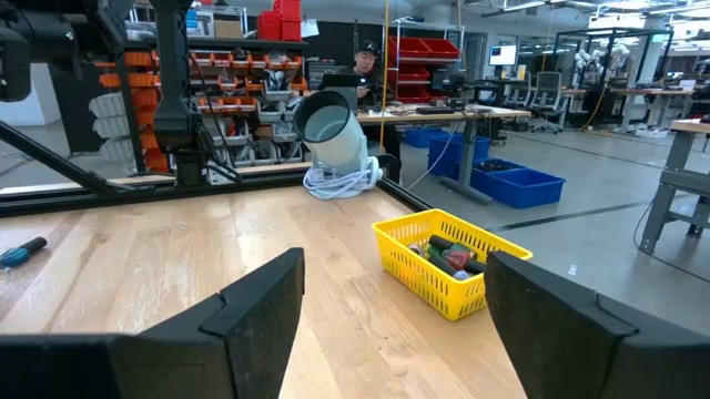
(1) What's the left/right, up/down, in/out move that gets the jaws onto the yellow tray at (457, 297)? I need it in cm. Answer in JSON. Count right and down and forward as positive.
Solution: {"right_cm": 8.5, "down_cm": 15.1, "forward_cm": 19.3}
